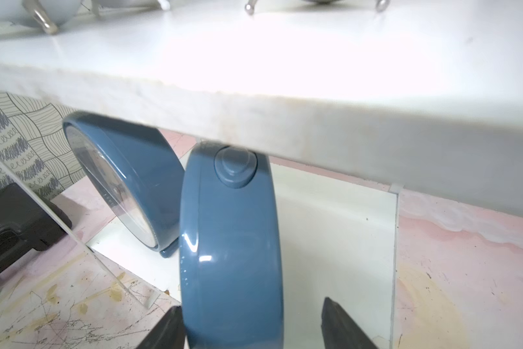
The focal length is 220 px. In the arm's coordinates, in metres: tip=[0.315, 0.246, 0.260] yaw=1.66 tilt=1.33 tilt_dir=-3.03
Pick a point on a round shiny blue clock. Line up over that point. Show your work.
Round shiny blue clock: pixel (233, 256)
Where the gripper would land: (252, 315)
Gap right in the picture ≈ -0.006 m
Gap up in the picture ≈ 0.006 m
Picture right, in the arm's axes = (cos(yaw), sin(yaw)) = (cos(1.66), sin(1.66)) = (-0.089, 0.996)
Picture up, in the arm's axes = (-sin(yaw), cos(yaw)) = (-0.996, -0.089)
Move = gap right × picture right + gap up × picture up = -0.006 × (-0.089, 0.996) + 0.006 × (-0.996, -0.089) = (-0.005, -0.007) m
Target = tip + move = (0.315, 0.246) + (-0.005, -0.007) = (0.310, 0.239) m
Length of the move = √((-0.005)² + (-0.007)²) = 0.009 m
Already lined up (within 0.02 m)? 0.009 < 0.02, so yes
